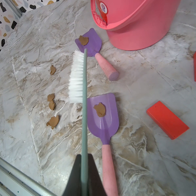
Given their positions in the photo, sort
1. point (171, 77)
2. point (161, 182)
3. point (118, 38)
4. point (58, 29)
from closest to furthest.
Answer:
point (161, 182) < point (171, 77) < point (118, 38) < point (58, 29)

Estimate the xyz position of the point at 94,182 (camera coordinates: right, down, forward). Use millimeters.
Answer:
(-2, 46, 66)

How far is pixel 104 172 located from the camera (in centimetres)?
19.7

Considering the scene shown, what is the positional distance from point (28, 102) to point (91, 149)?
0.260 meters

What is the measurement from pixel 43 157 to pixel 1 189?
0.455ft

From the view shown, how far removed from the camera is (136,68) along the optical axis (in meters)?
0.282

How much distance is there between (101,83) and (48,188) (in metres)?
0.257

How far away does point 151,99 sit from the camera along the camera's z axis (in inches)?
9.67

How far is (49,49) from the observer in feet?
1.371

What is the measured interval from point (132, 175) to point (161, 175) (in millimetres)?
45

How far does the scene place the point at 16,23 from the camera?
69.0 centimetres

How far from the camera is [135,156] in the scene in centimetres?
21.4

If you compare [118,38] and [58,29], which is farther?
[58,29]

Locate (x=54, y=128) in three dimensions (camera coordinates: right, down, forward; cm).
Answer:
(-11.6, 7.6, 27.9)

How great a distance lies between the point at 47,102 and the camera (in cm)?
32.0

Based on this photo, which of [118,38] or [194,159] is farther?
[118,38]

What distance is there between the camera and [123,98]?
263 millimetres
